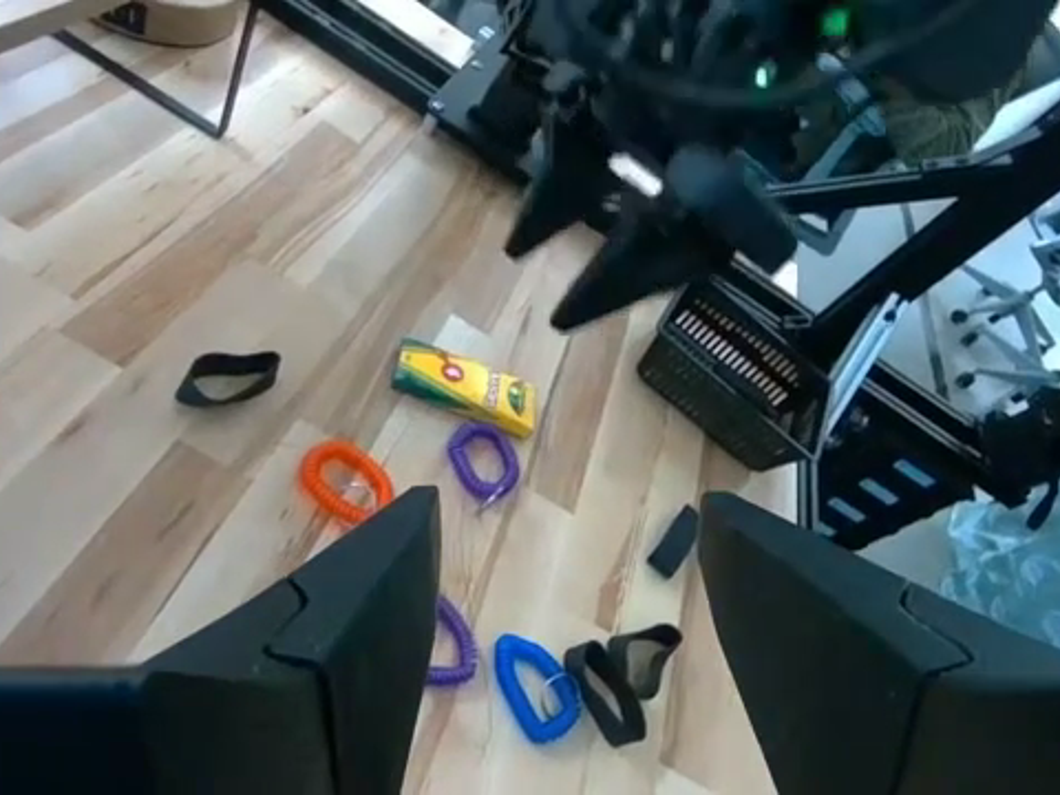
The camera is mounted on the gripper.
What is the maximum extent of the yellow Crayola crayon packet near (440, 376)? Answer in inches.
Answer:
3.8 in.
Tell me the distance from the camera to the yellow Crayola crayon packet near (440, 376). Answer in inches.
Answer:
18.0 in.
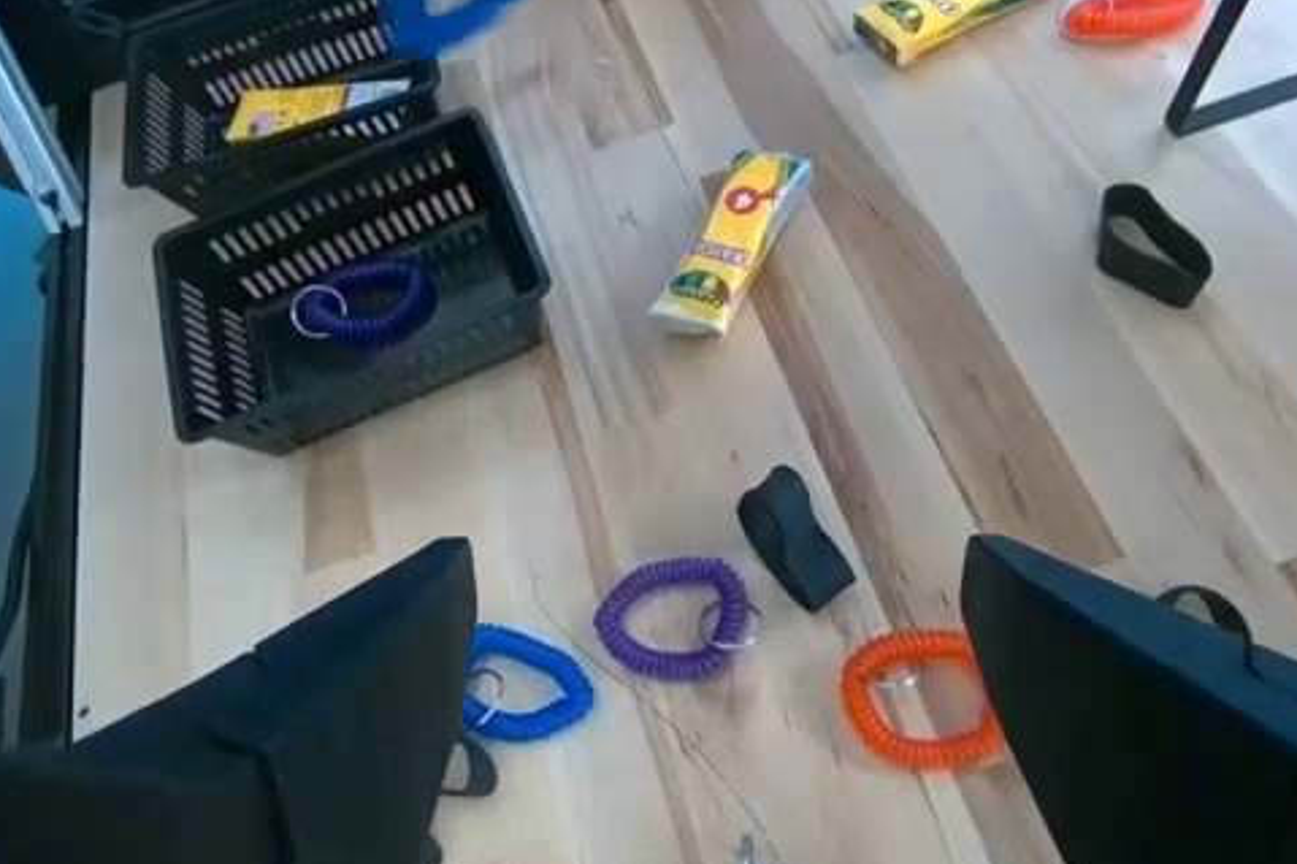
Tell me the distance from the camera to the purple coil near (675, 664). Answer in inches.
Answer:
12.3 in.
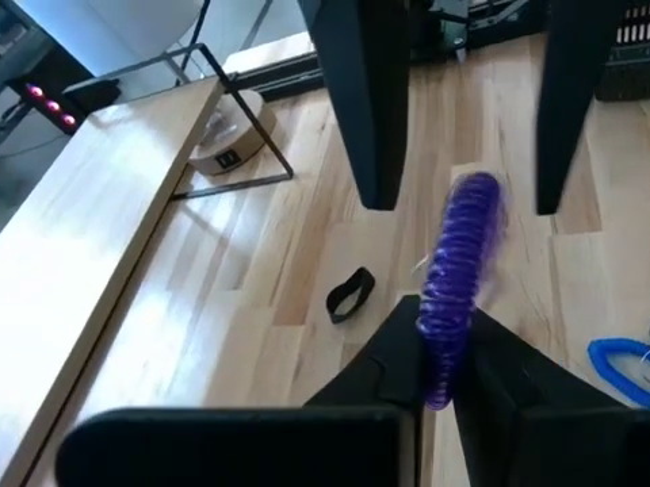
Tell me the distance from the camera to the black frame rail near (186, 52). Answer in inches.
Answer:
17.9 in.
